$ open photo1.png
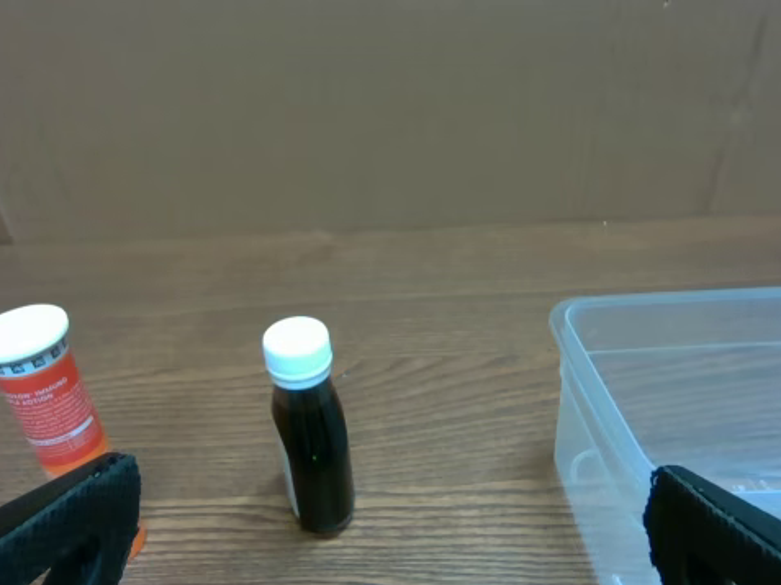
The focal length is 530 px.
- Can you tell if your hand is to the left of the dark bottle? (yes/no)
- no
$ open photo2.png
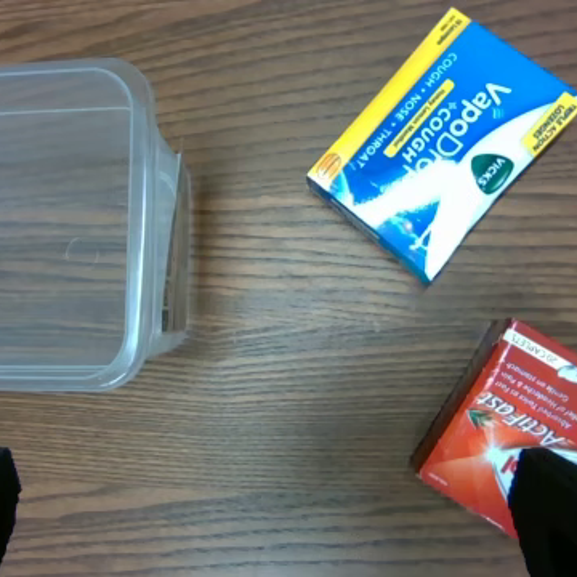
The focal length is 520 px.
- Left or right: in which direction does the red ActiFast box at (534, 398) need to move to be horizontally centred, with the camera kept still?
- left
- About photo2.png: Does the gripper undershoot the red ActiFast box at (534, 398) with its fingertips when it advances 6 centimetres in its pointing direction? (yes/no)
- yes
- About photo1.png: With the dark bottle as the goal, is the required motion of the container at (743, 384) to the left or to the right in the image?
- left
